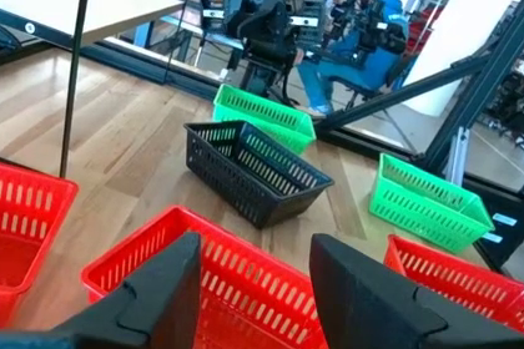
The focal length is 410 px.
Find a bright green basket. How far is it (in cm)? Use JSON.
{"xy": [418, 202], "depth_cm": 53.3}
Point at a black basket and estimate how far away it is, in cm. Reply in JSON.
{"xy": [261, 165], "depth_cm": 54.5}
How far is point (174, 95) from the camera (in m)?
0.721
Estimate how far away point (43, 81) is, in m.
0.582
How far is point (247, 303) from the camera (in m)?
0.315
